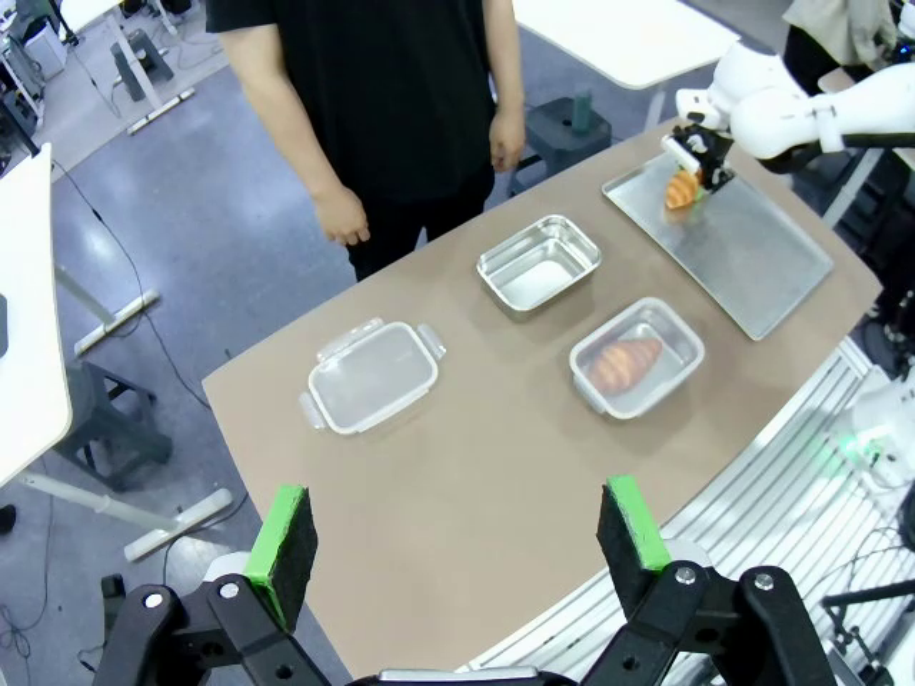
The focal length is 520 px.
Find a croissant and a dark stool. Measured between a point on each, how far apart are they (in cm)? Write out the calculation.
Croissant: at (624, 363), depth: about 77.4 cm
Dark stool: at (100, 420), depth: about 138.1 cm
Offset in the image plane: about 141.6 cm
Depth offset = 138.1 - 77.4 = 60.7 cm
Distance = sqrt(offset in the image plane^2 + depth offset^2) = sqrt(141.6^2 + 60.7^2) = 154.1 cm
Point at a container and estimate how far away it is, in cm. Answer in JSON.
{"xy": [649, 317], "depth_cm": 77.8}
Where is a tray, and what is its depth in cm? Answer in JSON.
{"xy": [754, 260], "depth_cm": 85.0}
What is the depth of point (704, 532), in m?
0.780
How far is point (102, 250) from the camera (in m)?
2.183
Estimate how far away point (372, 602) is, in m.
0.644
